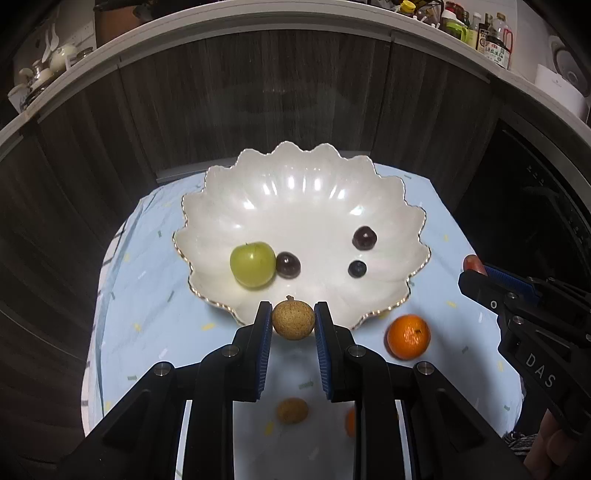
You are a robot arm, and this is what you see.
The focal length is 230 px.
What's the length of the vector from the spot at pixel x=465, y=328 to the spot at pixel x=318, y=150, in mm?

Around 322 millimeters.

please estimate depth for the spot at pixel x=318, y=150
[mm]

Around 320 millimeters.

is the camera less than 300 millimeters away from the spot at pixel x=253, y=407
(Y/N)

Y.

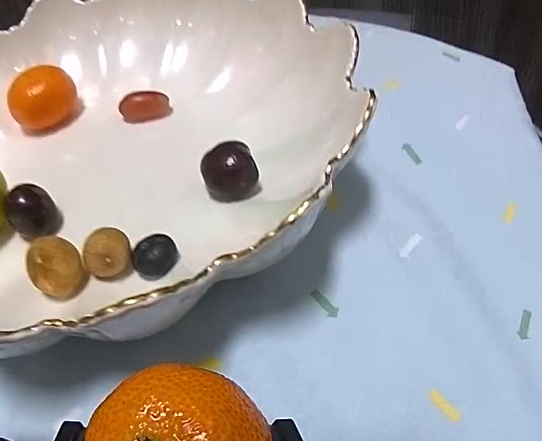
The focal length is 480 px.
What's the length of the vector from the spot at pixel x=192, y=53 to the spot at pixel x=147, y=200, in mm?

Around 117 millimeters.

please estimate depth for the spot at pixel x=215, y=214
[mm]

Around 232 millimeters.

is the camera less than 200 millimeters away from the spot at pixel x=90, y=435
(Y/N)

Y.

